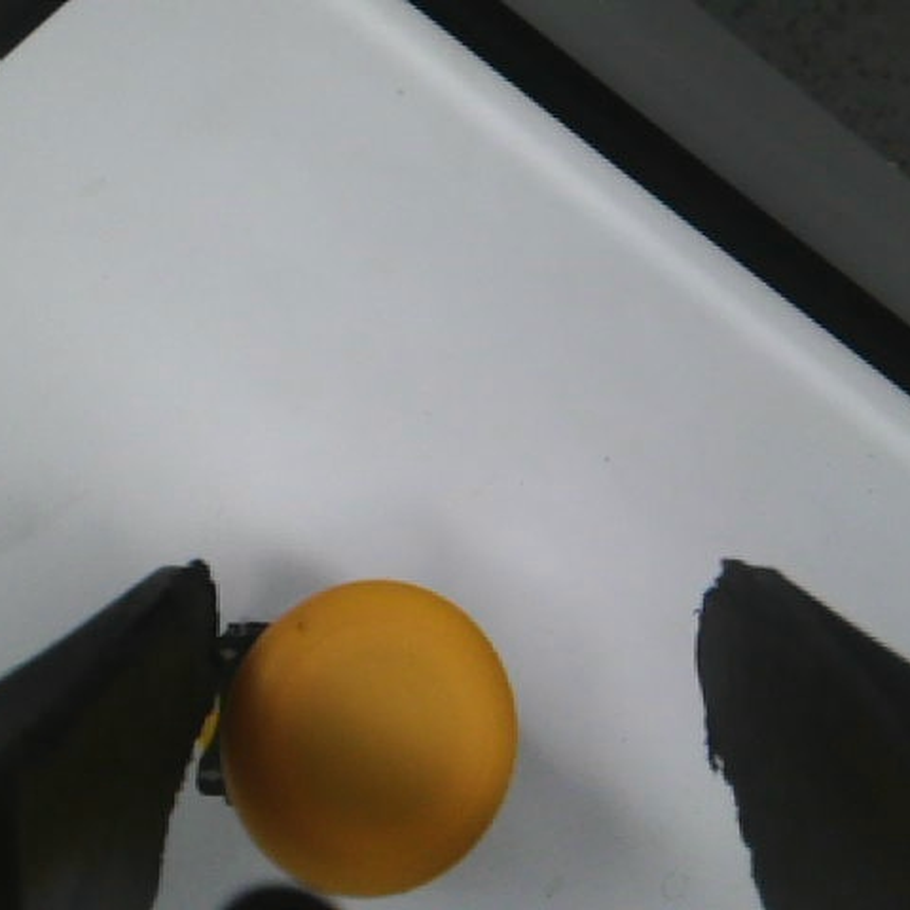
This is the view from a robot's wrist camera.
From the look of it, the yellow button seen at [368, 740] is 12.2 cm from the camera.
The estimated width of the yellow button seen at [368, 740] is 4.0 cm.
